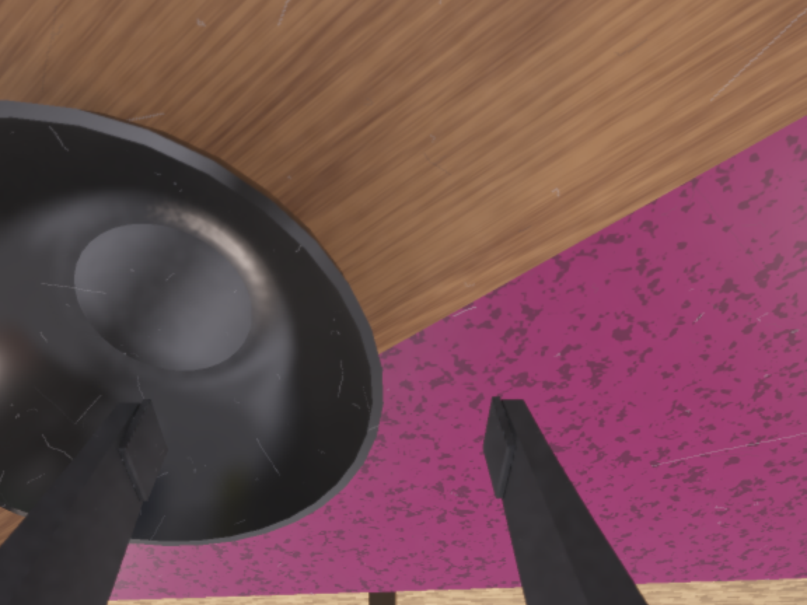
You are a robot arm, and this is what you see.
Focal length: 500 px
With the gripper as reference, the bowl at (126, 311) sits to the left.
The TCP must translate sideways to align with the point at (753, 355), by 0.156 m to the right.
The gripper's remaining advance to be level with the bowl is 0.062 m.
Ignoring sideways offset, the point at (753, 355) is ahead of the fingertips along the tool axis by 0.065 m.
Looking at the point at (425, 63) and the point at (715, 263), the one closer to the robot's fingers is the point at (425, 63).
